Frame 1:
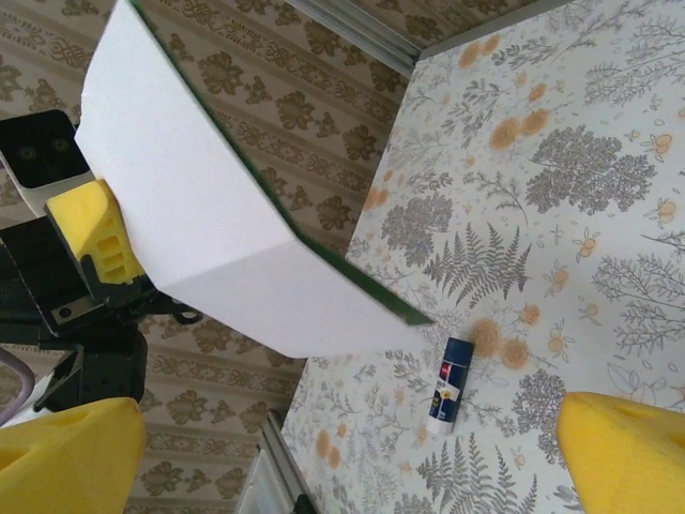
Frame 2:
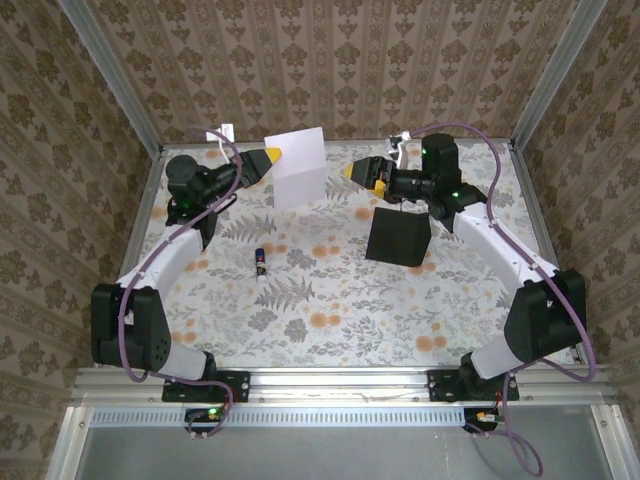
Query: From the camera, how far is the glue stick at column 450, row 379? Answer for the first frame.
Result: About 0.420 metres
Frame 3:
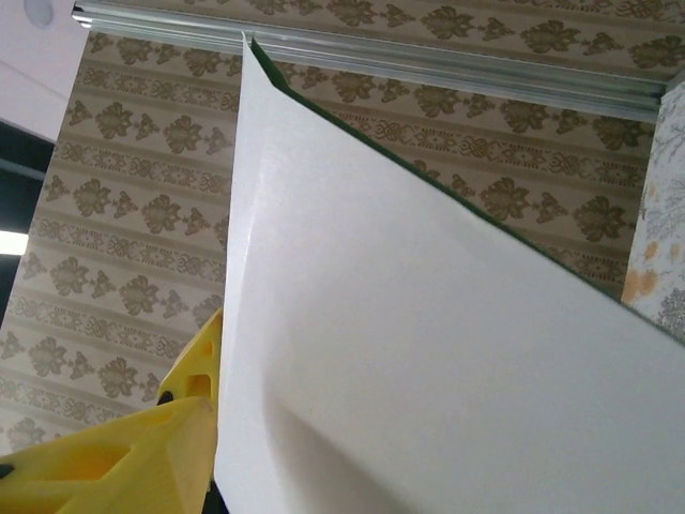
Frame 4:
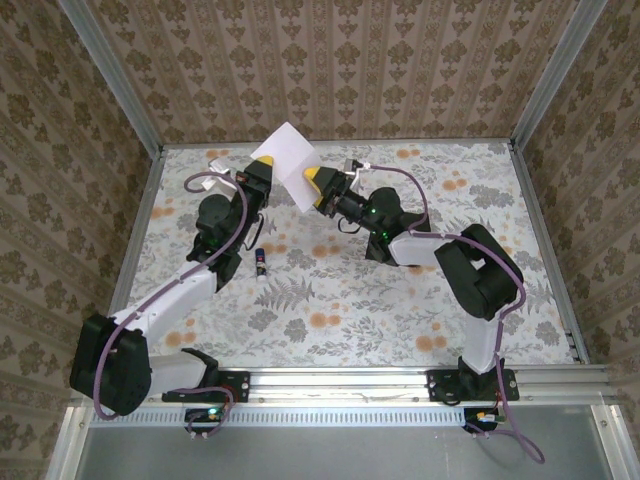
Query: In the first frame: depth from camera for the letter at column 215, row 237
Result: About 0.161 metres
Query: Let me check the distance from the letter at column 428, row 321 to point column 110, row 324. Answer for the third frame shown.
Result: About 0.750 metres
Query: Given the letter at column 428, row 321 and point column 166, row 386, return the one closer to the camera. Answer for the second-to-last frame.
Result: The letter at column 428, row 321
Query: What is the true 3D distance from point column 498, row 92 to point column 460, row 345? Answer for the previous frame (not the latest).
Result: About 0.657 metres
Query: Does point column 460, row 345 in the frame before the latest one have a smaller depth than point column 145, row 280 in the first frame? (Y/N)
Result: Y
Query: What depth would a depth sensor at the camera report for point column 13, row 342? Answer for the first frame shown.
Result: About 0.302 metres
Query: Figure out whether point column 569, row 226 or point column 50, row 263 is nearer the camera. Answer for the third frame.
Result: Point column 569, row 226
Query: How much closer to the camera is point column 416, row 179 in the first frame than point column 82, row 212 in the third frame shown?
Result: 0.108 metres
